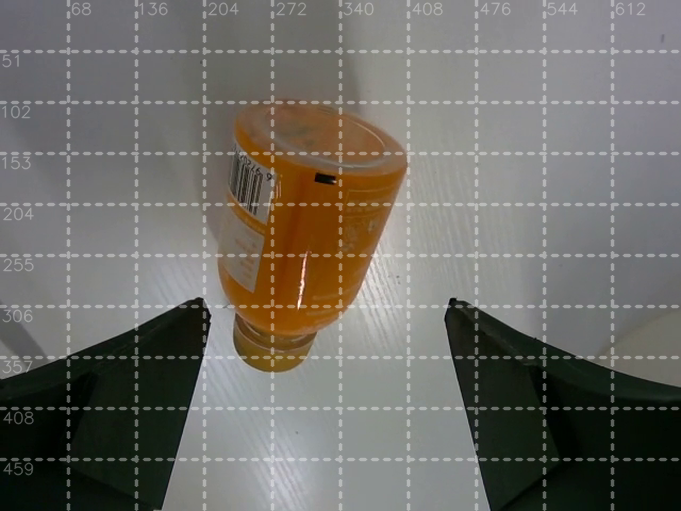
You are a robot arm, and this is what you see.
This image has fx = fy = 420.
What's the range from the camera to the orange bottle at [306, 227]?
Approx. 5.4 inches

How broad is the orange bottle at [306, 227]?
Approx. 2.3 inches

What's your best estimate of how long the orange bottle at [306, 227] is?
Approx. 4.8 inches

